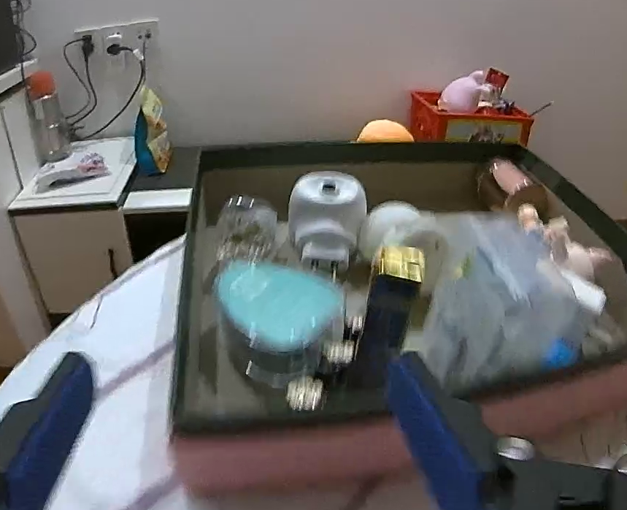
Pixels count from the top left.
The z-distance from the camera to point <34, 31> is 39 inches.
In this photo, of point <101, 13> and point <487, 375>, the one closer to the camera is point <487, 375>.
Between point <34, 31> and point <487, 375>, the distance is 54 inches.
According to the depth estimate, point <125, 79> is 44 inches from the camera.
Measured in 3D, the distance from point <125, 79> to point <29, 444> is 50 inches.
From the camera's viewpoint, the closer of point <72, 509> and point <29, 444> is point <29, 444>.
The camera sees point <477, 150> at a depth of 14 inches.
